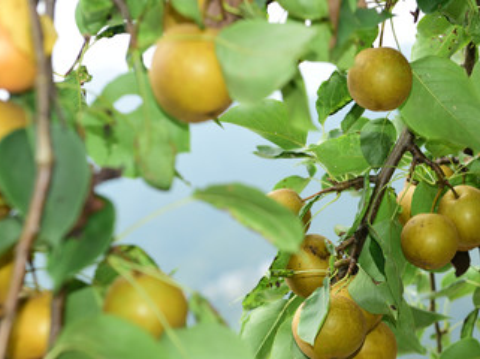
Could you figure out which of pixel (242, 11) and pixel (81, 352) is farther away?
Pixel (242, 11)
How far into the scene is the green leaf near (62, 183), counting from the camera?
30.9 inches
does the red-blushed pear near (189, 75) sit further than 65 inches away from the lens
No
The green leaf near (62, 183) from the red-blushed pear near (189, 75), distance?
5.6 inches
Are the camera and pixel (347, 290) separated by more than 70 inches?
No
If I'm looking through this camera, how far away is pixel (477, 136)?
49.0 inches
how far is it pixel (477, 136) to pixel (242, 11)
16.1 inches
